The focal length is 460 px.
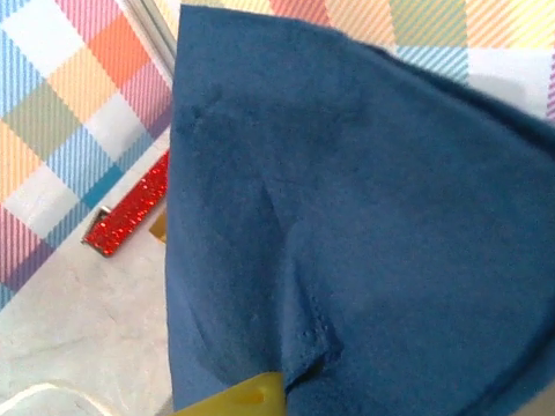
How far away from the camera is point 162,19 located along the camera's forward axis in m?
0.782

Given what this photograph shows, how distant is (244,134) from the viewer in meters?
0.074

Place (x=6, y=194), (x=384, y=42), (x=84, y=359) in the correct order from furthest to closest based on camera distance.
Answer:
(x=6, y=194), (x=384, y=42), (x=84, y=359)

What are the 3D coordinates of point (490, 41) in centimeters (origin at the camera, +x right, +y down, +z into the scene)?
(23.3, -18.2, 49.8)

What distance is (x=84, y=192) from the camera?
77.0 cm

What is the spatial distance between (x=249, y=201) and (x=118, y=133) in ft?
2.556

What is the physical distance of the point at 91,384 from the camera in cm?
49.0

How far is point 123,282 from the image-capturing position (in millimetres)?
578

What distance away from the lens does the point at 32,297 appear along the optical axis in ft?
2.036

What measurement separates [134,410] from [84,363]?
10.2 centimetres

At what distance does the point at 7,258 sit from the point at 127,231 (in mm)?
220

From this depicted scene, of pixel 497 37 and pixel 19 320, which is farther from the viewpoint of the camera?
pixel 19 320

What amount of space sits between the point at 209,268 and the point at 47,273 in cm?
64.0

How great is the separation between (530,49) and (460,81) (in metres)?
0.087

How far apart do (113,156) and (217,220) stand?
770 mm

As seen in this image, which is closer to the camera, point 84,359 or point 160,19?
point 84,359

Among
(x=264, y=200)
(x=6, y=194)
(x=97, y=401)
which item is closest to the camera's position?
(x=264, y=200)

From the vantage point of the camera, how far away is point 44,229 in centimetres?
72.5

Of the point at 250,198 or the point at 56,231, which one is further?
the point at 56,231

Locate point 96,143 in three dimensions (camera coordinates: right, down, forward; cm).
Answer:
(-30.3, -10.7, 76.7)

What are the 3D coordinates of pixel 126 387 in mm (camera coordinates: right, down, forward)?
(-159, 190, 472)

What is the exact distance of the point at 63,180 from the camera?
0.734m

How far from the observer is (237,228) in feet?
0.269
